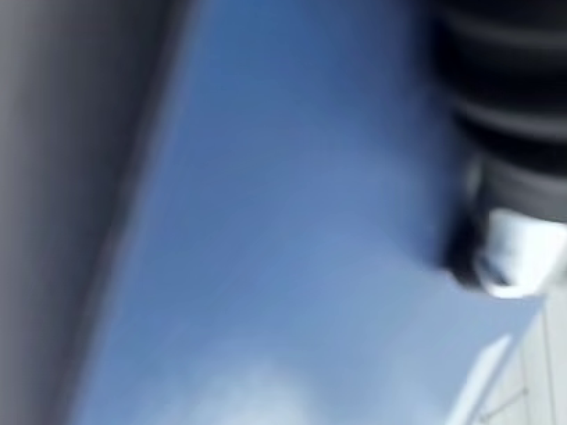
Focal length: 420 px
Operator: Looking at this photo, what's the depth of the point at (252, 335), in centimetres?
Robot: 6.2 cm
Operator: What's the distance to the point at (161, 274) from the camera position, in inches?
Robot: 1.9 in
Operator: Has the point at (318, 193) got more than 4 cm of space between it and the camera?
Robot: yes
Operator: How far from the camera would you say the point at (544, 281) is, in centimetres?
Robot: 7.7 cm
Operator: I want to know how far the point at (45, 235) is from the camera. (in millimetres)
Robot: 50 mm
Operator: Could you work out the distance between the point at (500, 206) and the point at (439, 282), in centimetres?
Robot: 2.5 cm
